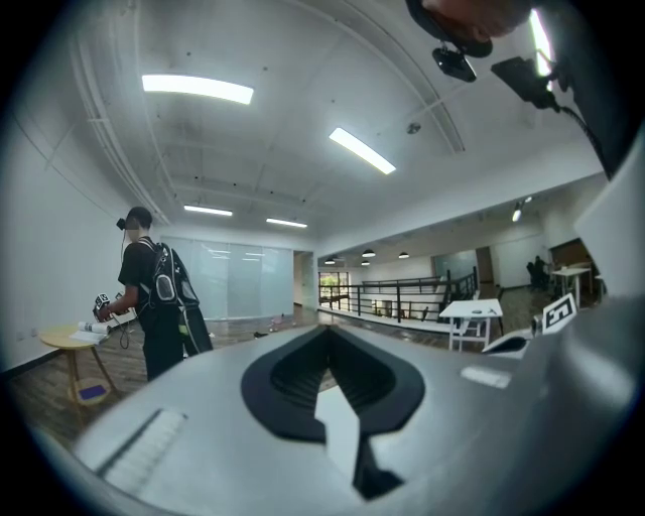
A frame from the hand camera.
Compared with the spot at pixel (301, 184), is the spot at pixel (358, 155) closer to the camera? (Y/N)
Answer:
Y
Compared with the spot at pixel (257, 134), is the spot at pixel (256, 319) closer to the camera? (Y/N)
Answer:
N
What depth would a depth sensor at the camera report for the spot at pixel (270, 330), in cm? Digits only.
Answer:
309
distance from camera to the spot at pixel (185, 234), in cm? Digits only.
Answer:
333
Estimate how far from the lens the spot at pixel (243, 175) is. In cm, please. Digits only.
Answer:
309
